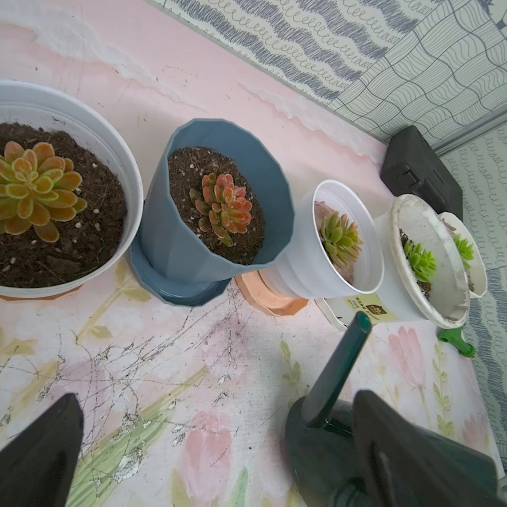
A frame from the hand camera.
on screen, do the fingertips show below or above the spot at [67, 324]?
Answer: below
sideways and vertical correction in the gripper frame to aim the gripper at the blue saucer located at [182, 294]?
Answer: left by 40 mm; down by 103 mm
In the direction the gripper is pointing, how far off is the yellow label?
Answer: 249 mm
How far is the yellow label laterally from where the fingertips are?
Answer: right by 204 mm
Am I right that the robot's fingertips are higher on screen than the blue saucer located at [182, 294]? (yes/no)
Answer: no
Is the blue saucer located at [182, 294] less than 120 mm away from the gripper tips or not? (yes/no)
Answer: no
